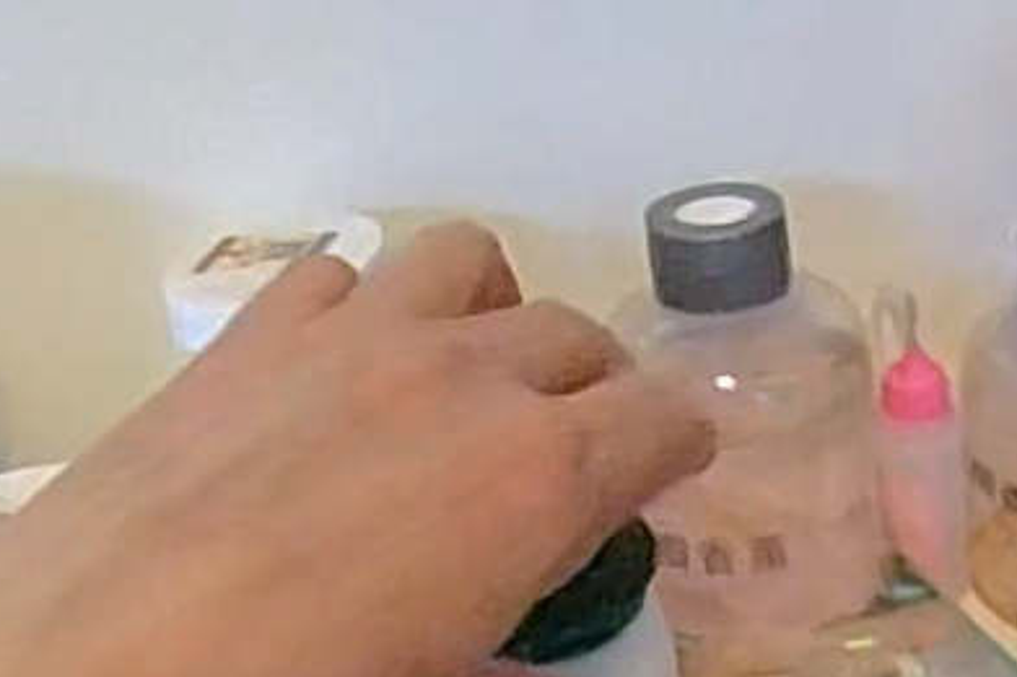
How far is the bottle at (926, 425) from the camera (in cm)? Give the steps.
Endpoints: (908, 292), (930, 585)
Real size ≈ 6.9 cm
Size in pixels = √((930 − 908)² + (585 − 292)²) = 294 px
Focal length ≈ 1670 px
Depth = focal length × real size ÷ size in pixels = 1670 × 6.9 ÷ 294 = 39.2 cm
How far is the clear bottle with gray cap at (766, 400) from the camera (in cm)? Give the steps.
Endpoints: (714, 181), (792, 630)
Real size ≈ 9.9 cm
Size in pixels = √((792 − 714)² + (630 − 181)²) = 456 px
Depth = focal length × real size ÷ size in pixels = 1670 × 9.9 ÷ 456 = 36.3 cm
